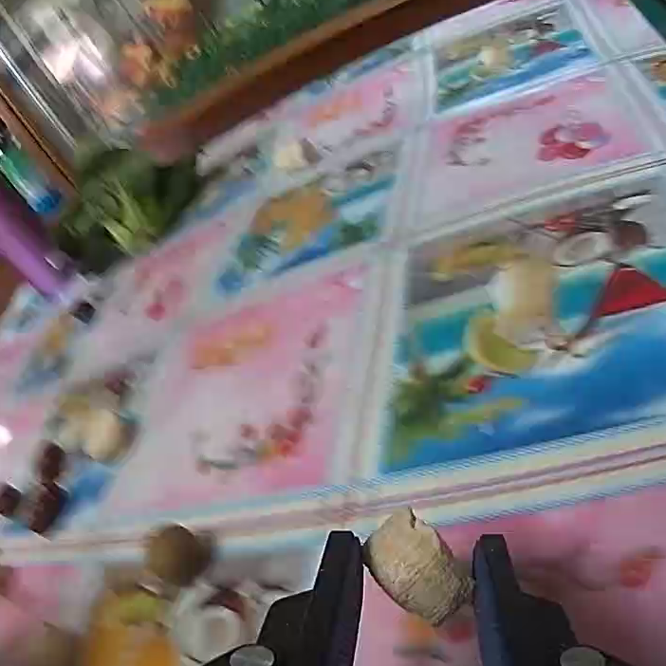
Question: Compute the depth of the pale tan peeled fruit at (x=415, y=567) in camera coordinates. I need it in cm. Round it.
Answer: 12cm.

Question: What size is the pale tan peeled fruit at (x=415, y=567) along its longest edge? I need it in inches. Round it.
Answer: 1in.

